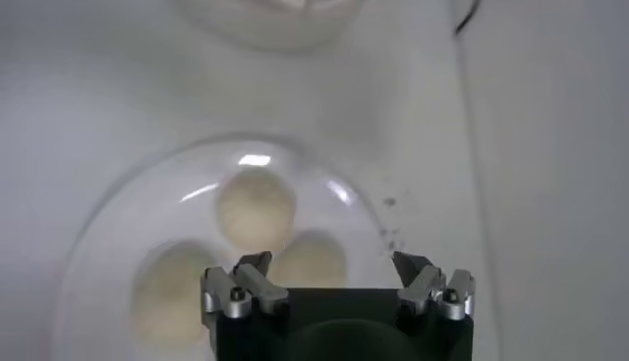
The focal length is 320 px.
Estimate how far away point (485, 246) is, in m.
0.405
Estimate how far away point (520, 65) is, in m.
0.438
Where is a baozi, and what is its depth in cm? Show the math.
Pixel: (256, 207)
Opposite edges: (215, 208), (295, 210)
Size in pixels = √((295 − 215)² + (210 − 208)²) = 80 px
Real size ≈ 8.3 cm
Distance = focal length × real size / size in pixels = 320 × 8.3 / 80 = 33.2 cm
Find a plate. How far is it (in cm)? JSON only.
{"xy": [108, 216], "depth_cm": 30.5}
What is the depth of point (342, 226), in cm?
35.9
